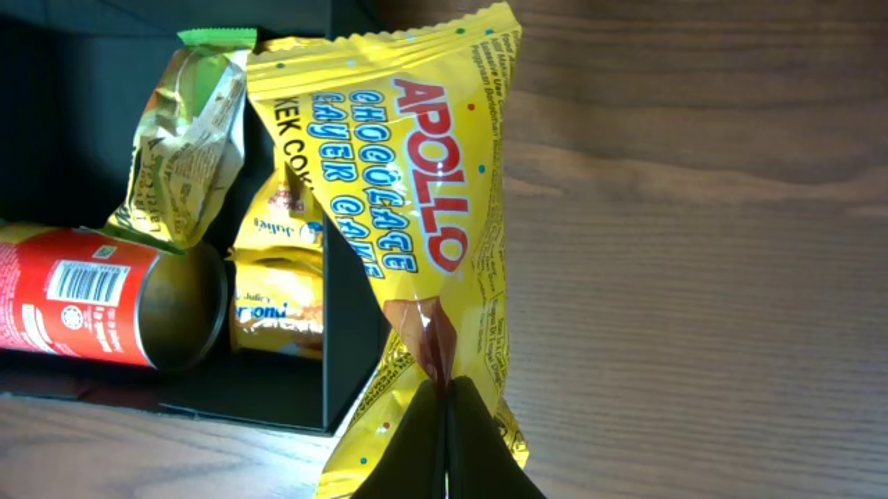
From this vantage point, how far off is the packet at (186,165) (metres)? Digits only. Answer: 0.210
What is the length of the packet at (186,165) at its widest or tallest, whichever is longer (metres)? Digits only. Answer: 0.111
